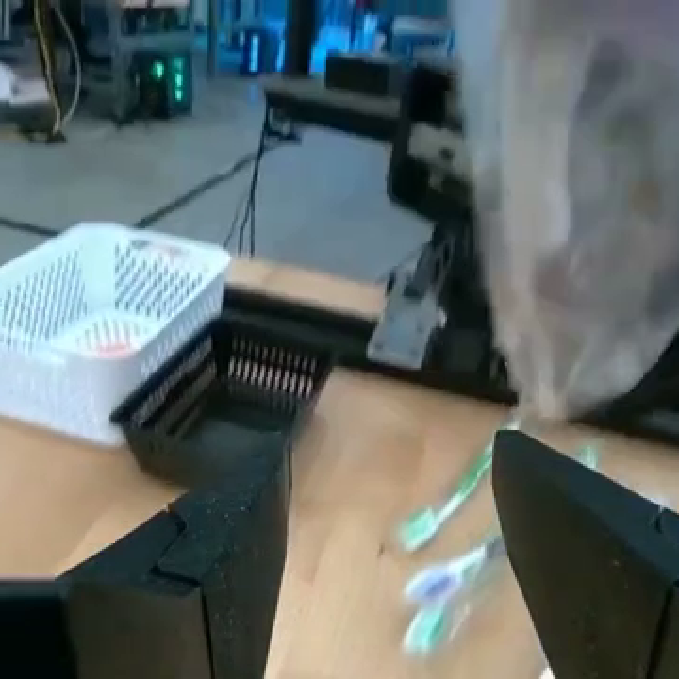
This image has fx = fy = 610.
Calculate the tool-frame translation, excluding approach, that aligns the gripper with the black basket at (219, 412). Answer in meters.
It's 0.099m to the left and 0.158m down.
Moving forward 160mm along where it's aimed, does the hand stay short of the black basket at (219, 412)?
yes
